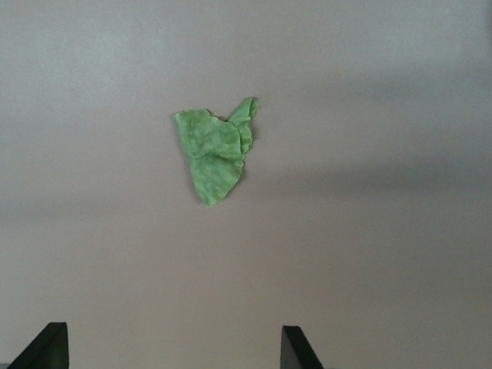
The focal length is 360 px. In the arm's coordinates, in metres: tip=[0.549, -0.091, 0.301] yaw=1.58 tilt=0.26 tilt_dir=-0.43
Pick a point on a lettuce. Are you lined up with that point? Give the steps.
Lettuce: at (217, 151)
Where the gripper would land: (216, 181)
Error right in the image ≈ 0.000 m
Error up in the image ≈ 0.036 m
Image right, in the arm's axes = (cos(yaw), sin(yaw)) = (cos(1.58), sin(1.58)) = (-0.009, 1.000)
Image up, in the arm's axes = (-sin(yaw), cos(yaw)) = (-1.000, -0.009)
Move = error right · image right + error up · image up = 0.000 · (-0.009, 1.000) + 0.036 · (-1.000, -0.009) = (-0.036, 0.000) m
New position = tip + move = (0.549, -0.091) + (-0.036, 0.000) = (0.513, -0.091) m
Distance to move = √((-0.036)² + 0.000²) = 0.036 m
Lined up (within 0.02 m)? 0.036 ≥ 0.02, so no
